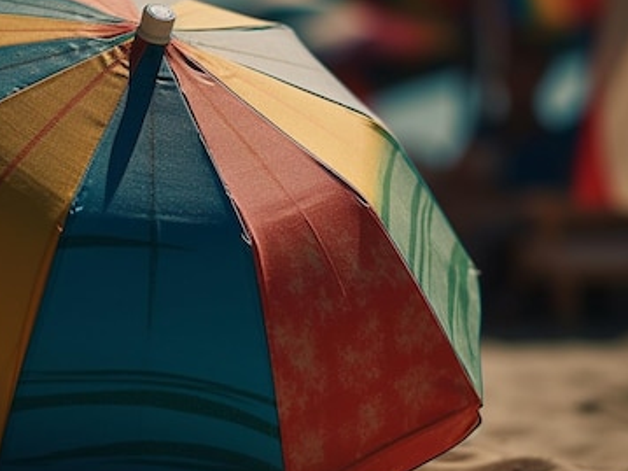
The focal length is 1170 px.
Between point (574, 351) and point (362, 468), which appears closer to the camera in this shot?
point (362, 468)

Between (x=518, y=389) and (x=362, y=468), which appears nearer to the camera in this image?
(x=362, y=468)

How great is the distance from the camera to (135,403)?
226 centimetres

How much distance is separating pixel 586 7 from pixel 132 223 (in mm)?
12002

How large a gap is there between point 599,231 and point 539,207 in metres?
0.47

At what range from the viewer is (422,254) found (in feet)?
8.76

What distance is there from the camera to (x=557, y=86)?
1388 cm

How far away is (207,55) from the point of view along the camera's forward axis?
2.58 m

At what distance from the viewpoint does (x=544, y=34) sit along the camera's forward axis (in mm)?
12690

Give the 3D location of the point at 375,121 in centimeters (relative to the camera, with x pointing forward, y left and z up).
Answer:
(286, -15, 28)

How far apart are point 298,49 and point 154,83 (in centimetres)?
68

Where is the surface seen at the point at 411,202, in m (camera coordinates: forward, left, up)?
(2.79, -0.23, 0.08)

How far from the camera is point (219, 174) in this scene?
236 centimetres

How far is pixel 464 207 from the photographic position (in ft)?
26.1

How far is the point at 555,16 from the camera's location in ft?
42.9

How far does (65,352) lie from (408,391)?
743 millimetres

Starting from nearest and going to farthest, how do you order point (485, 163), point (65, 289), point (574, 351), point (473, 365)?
point (65, 289)
point (473, 365)
point (574, 351)
point (485, 163)

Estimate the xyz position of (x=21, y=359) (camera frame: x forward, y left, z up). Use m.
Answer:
(2.19, 0.55, -0.24)

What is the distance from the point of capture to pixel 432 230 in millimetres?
2842

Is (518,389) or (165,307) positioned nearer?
(165,307)

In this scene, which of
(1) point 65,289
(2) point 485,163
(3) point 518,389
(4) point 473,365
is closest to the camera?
(1) point 65,289

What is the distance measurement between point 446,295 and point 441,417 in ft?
1.01

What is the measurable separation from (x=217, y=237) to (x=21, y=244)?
381 millimetres
